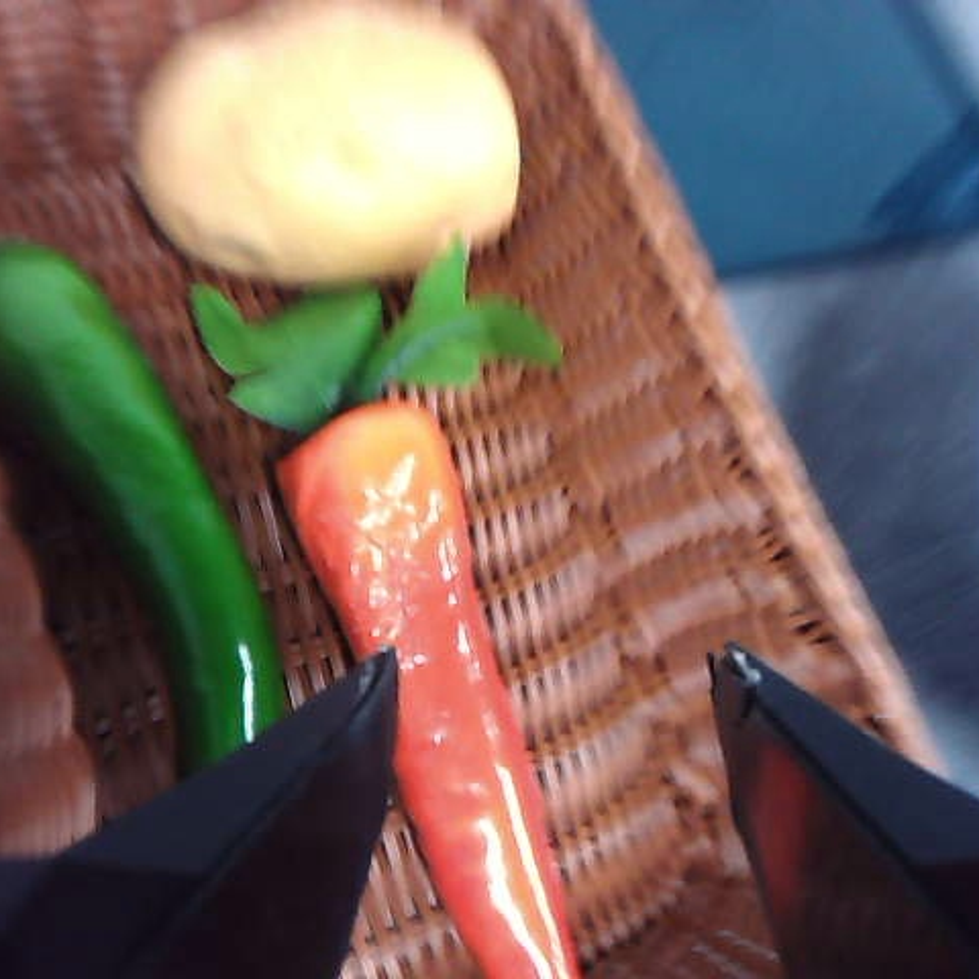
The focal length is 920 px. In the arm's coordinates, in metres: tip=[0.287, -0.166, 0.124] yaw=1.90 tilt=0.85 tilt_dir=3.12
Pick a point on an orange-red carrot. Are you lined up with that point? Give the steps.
Orange-red carrot: pixel (427, 655)
Going straight down, the gripper lands at: (392, 775)
Offset right in the image: about -0.002 m
Offset up in the image: about 0.021 m
Image right, in the arm's axes = (cos(yaw), sin(yaw)) = (cos(1.90), sin(1.90)) = (-0.323, 0.946)
Image up, in the arm's axes = (-sin(yaw), cos(yaw)) = (-0.946, -0.323)
Move = offset right * image right + offset up * image up = -0.002 * (-0.323, 0.946) + 0.021 * (-0.946, -0.323) = (-0.019, -0.009) m
New position = tip + move = (0.287, -0.166) + (-0.019, -0.009) = (0.268, -0.175) m
Distance to move = sqrt((-0.019)^2 + (-0.009)^2) = 0.021 m
Lined up (within 0.02 m)? 0.021 >= 0.02, so no
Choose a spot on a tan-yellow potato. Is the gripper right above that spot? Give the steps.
Tan-yellow potato: pixel (329, 139)
Going straight down, the gripper lands at: (392, 775)
Offset right in the image: about -0.039 m
Offset up in the image: about 0.130 m
Image right, in the arm's axes = (cos(yaw), sin(yaw)) = (cos(1.90), sin(1.90)) = (-0.323, 0.946)
Image up, in the arm's axes = (-sin(yaw), cos(yaw)) = (-0.946, -0.323)
Move = offset right * image right + offset up * image up = -0.039 * (-0.323, 0.946) + 0.130 * (-0.946, -0.323) = (-0.110, -0.079) m
New position = tip + move = (0.287, -0.166) + (-0.110, -0.079) = (0.177, -0.245) m
Distance to move = sqrt((-0.110)^2 + (-0.079)^2) = 0.135 m
Lined up (within 0.02 m)? 0.135 >= 0.02, so no
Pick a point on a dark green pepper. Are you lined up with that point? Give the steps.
Dark green pepper: pixel (107, 480)
Going straight down, the gripper lands at: (392, 775)
Offset right in the image: about -0.071 m
Offset up in the image: about 0.052 m
Image right, in the arm's axes = (cos(yaw), sin(yaw)) = (cos(1.90), sin(1.90)) = (-0.323, 0.946)
Image up, in the arm's axes = (-sin(yaw), cos(yaw)) = (-0.946, -0.323)
Move = offset right * image right + offset up * image up = -0.071 * (-0.323, 0.946) + 0.052 * (-0.946, -0.323) = (-0.026, -0.084) m
New position = tip + move = (0.287, -0.166) + (-0.026, -0.084) = (0.261, -0.250) m
Distance to move = sqrt((-0.026)^2 + (-0.084)^2) = 0.088 m
Lined up (within 0.02 m)? 0.088 >= 0.02, so no
